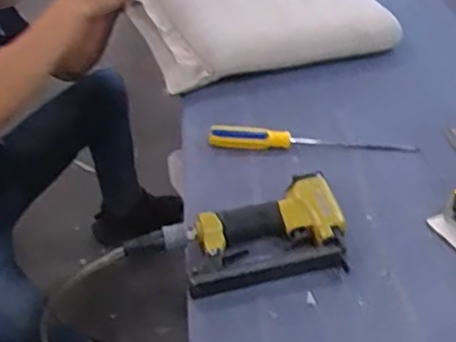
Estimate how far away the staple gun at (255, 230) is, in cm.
76.5
